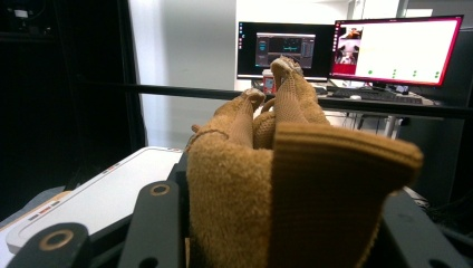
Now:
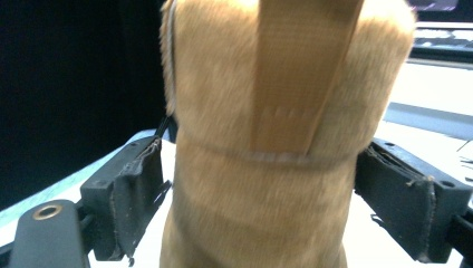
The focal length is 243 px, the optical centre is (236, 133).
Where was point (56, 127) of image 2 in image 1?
out of view
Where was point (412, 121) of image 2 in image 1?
hidden
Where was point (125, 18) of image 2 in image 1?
[26, 73]
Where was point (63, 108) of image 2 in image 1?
out of view
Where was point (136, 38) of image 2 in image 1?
[40, 93]
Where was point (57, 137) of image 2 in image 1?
out of view
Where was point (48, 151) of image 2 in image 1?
out of view
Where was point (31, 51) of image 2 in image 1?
out of view
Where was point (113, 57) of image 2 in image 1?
[10, 112]
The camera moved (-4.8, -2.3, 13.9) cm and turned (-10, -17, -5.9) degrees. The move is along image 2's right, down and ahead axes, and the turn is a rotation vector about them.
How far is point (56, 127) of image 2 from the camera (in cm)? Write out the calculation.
In image 1: out of view, so can't triangulate
Depth ≈ 104.8 cm
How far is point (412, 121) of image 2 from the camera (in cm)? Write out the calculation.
In image 1: hidden, so can't triangulate
Depth ≈ 140.0 cm
